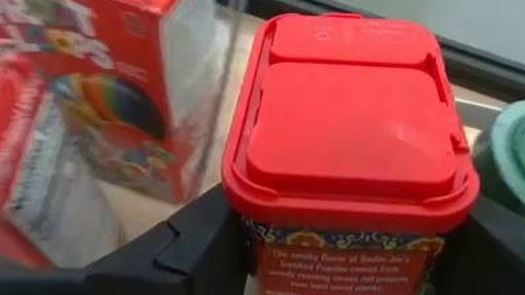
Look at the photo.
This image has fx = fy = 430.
Jaw opening for the red lid located at (x=347, y=161)? Roughly is fine.

5 cm

What's the z-distance of the red lid located at (x=347, y=161) from the camera? Roughly is fine.

8 cm

